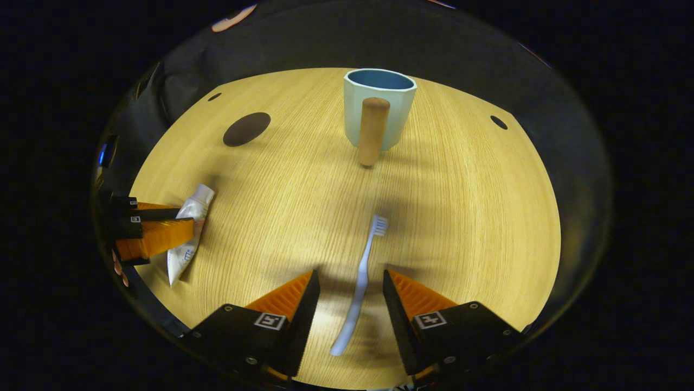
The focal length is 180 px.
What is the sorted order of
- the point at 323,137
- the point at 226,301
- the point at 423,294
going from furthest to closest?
the point at 323,137
the point at 226,301
the point at 423,294

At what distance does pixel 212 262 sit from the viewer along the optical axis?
14.7 centimetres

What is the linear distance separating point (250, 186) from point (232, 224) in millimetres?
56

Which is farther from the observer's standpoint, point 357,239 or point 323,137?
point 323,137

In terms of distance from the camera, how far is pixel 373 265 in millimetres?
149

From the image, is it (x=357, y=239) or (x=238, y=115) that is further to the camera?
(x=238, y=115)

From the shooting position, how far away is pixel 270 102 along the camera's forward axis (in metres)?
0.273

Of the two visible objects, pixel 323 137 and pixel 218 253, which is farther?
pixel 323 137

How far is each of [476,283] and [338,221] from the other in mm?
179

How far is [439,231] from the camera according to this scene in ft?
0.529

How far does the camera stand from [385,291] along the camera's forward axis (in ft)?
0.395

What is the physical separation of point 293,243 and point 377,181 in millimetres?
114

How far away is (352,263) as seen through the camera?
15.1 centimetres

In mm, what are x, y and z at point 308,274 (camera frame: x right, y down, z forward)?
(-33, 70, 129)

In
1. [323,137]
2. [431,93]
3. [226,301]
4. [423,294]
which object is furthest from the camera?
[431,93]

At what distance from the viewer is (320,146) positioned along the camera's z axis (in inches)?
8.30

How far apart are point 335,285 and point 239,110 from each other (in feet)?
1.329

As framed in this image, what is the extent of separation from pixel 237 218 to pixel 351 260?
13.8 cm

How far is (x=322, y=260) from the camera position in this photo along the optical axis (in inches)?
5.98

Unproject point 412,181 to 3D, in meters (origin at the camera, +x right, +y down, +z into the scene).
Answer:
(0.073, -0.024, 0.187)

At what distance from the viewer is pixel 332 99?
0.262m

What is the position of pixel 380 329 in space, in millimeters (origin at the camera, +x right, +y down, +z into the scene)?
(32, 143, 121)

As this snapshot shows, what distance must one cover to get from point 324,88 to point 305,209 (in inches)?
11.46
